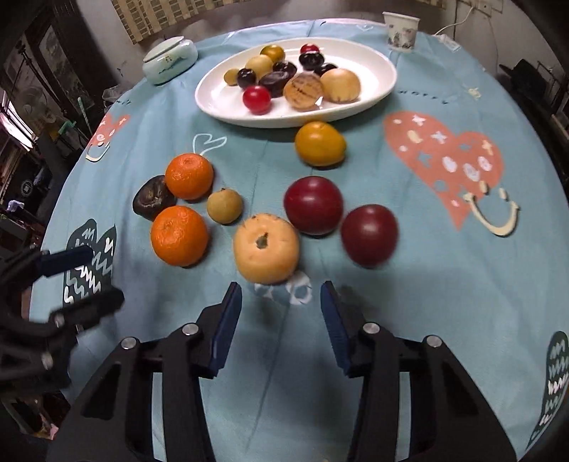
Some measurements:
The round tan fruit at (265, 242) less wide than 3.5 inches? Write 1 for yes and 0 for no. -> 1
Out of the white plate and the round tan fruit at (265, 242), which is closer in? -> The round tan fruit is nearer the lens.
